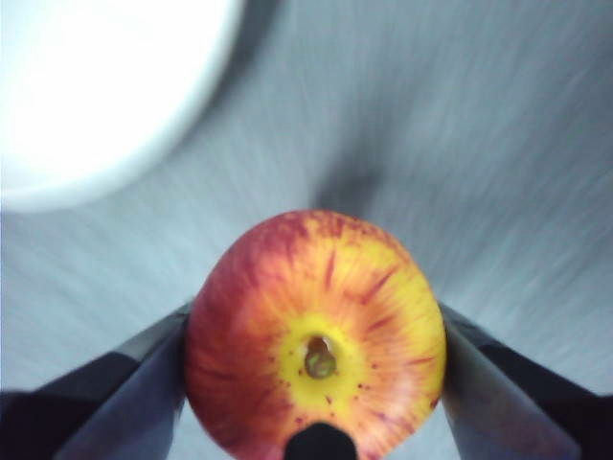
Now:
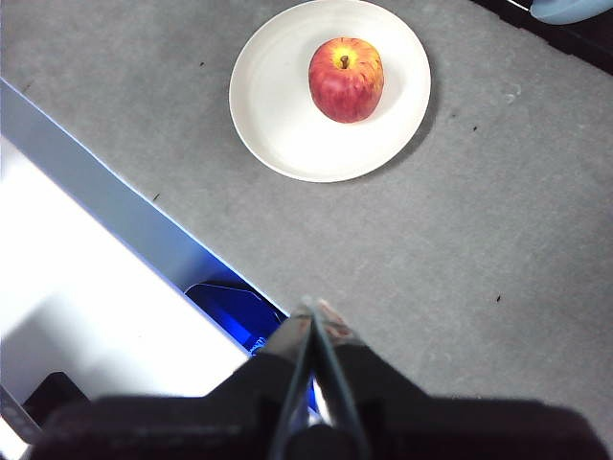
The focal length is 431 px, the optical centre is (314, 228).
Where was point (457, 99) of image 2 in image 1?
out of view
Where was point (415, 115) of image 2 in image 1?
out of view
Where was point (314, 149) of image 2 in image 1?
[40, 109]
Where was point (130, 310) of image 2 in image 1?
out of view
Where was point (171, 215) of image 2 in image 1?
out of view
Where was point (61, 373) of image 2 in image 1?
out of view
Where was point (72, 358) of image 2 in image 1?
out of view
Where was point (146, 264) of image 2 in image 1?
out of view
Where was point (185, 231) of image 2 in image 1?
out of view
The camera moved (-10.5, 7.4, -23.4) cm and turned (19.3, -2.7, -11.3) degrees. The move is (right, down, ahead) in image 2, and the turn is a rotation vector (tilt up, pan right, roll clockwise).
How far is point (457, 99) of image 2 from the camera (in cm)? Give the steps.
Same point in image 1: out of view, so can't triangulate
Depth by eye ~ 43.5 cm
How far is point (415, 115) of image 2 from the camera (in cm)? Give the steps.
Same point in image 1: out of view, so can't triangulate
Depth by eye ~ 42.1 cm
